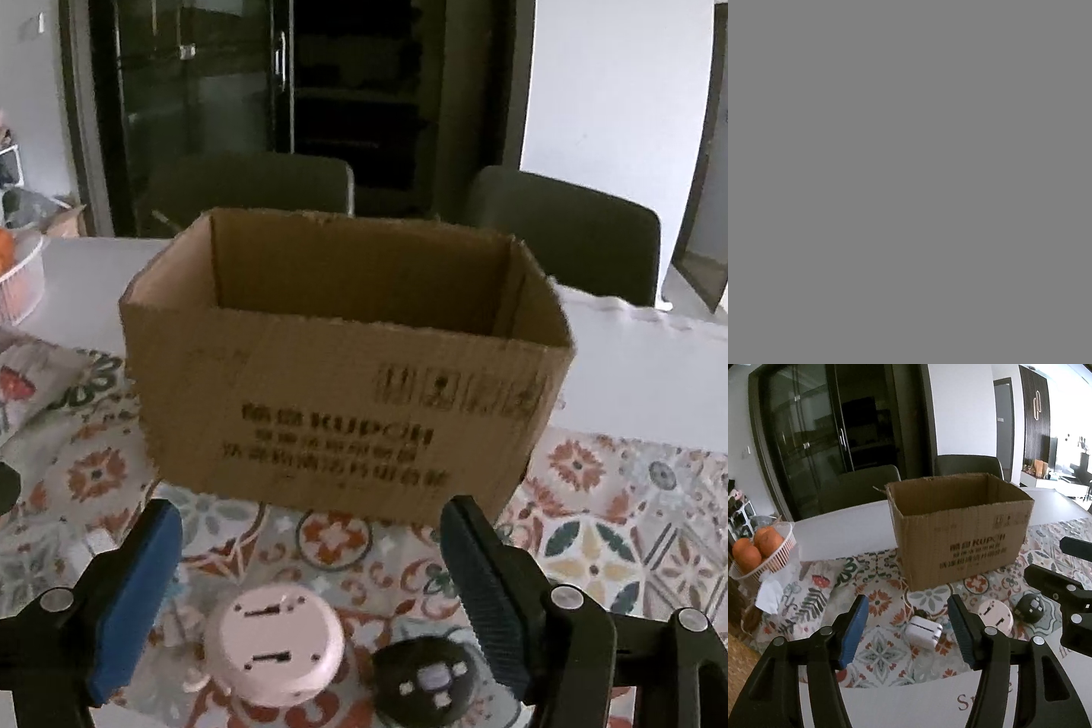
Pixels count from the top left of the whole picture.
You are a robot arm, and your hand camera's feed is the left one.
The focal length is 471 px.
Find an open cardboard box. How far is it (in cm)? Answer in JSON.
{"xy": [348, 384], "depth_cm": 22.6}
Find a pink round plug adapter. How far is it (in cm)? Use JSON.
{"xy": [274, 651], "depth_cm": 20.0}
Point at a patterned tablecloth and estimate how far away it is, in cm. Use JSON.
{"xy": [683, 544], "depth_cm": 26.0}
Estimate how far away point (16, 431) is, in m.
0.351
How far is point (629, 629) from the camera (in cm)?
6.5
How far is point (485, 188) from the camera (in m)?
0.715
